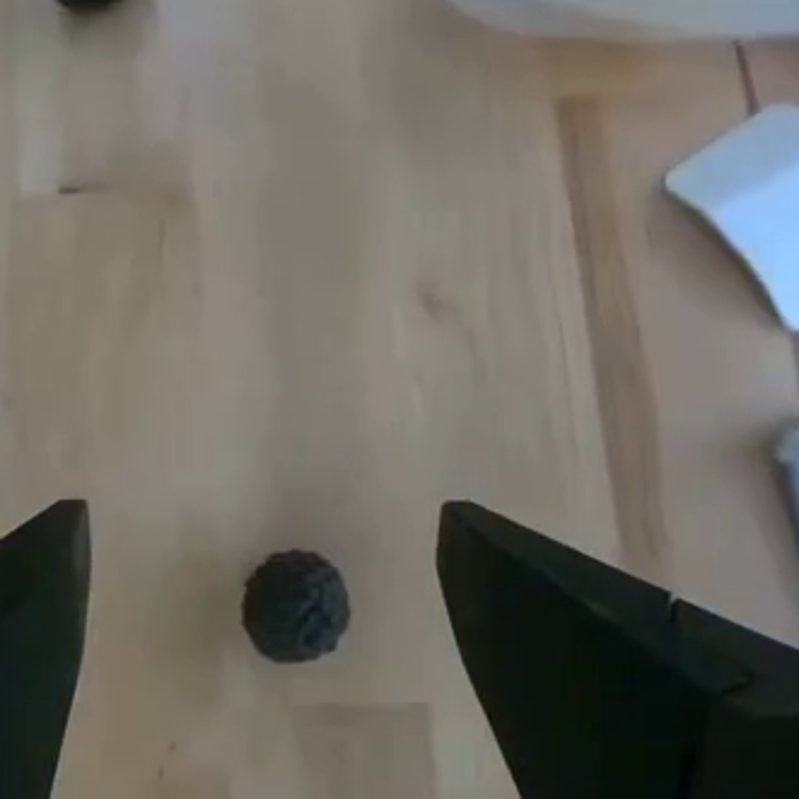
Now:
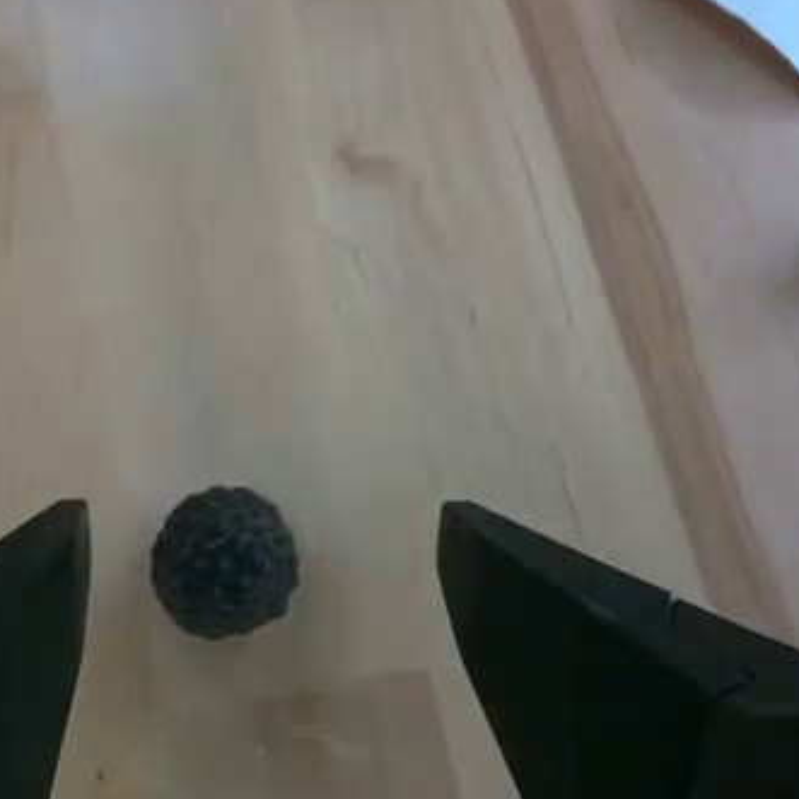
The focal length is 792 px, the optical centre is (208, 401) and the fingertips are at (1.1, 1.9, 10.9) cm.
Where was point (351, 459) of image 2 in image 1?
[396, 535]
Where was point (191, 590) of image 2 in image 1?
[269, 625]
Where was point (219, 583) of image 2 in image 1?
[296, 626]
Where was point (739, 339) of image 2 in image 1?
[693, 496]
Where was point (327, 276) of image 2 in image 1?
[395, 390]
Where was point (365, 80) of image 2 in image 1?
[447, 238]
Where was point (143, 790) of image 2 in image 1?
[206, 763]
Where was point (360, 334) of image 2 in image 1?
[414, 440]
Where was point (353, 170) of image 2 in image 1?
[428, 309]
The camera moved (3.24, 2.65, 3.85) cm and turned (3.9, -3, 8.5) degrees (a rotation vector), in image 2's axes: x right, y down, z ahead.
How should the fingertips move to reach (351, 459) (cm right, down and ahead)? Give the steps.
Match in image 1: (396, 535)
Lens distortion: small
With the camera's turn undone = (396, 535) rotated by (-3.9, 3, -8.5) degrees = (465, 560)
Disparity in x = 465 - 351 = 114 px
Pixels from centre = 465 - 208 = 257 px
Depth = (focal length * move right - pixels from centre * move ahead) / disparity = (792 * 3.24 - 257 * 3.85) / 114 = (2566.08 - 989.45) / 114 = 1576.63 / 114 = 13.8 cm
Right of the camera = (x - centre x) * depth / focal length = (351 - 208) * 13.8 / 792 = 2.5 cm
Down from the camera = (y - centre y) * depth / focal length = (459 - 401) * 13.8 / 792 = 1.0 cm
Offset = (right, down, depth) - fingertips = (2.5, 1.0, 13.8) - (1.1, 1.9, 10.9) = (1.4, -0.9, 2.9) cm
Between the fingers? no
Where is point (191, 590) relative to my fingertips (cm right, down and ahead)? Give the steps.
Match in image 1: (269, 625)
Lens distortion: small
With the camera's turn undone = (269, 625) rotated by (-3.9, 3, -8.5) degrees = (350, 671)
Disparity in x = 350 - 191 = 159 px
Pixels from centre = 350 - 208 = 142 px
Depth = (focal length * move right - pixels from centre * move ahead) / disparity = (792 * 3.24 - 142 * 3.85) / 159 = (2566.08 - 546.7) / 159 = 2019.38 / 159 = 12.7 cm
Right of the camera = (x - centre x) * depth / focal length = (191 - 208) * 12.7 / 792 = -0.3 cm
Down from the camera = (y - centre y) * depth / focal length = (590 - 401) * 12.7 / 792 = 3.0 cm
Offset = (right, down, depth) - fingertips = (-0.3, 3.0, 12.7) - (1.1, 1.9, 10.9) = (-1.4, 1.1, 1.8) cm
Between the fingers? maybe
